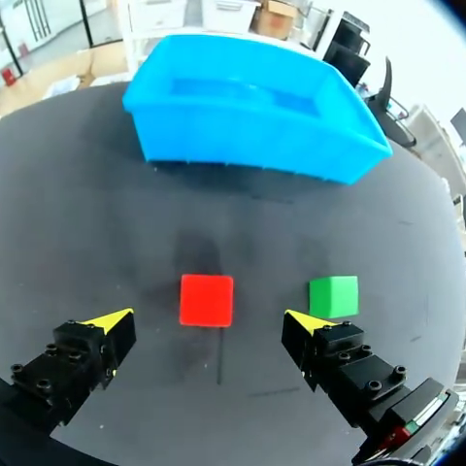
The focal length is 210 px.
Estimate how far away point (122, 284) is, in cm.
13.7
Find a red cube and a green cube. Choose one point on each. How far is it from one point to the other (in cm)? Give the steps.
Red cube: at (205, 293), depth ≈ 11.4 cm
Green cube: at (334, 300), depth ≈ 11.9 cm
Offset in the image plane ≈ 9.1 cm
Depth offset = 11.9 - 11.4 = 0.5 cm
Total distance = √(offset in the image plane² + depth offset²) = √(9.1² + 0.5²) = 9.1 cm
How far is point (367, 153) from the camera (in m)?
0.129
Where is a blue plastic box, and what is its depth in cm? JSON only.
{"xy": [214, 99], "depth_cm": 10.8}
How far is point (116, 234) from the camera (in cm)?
14.7
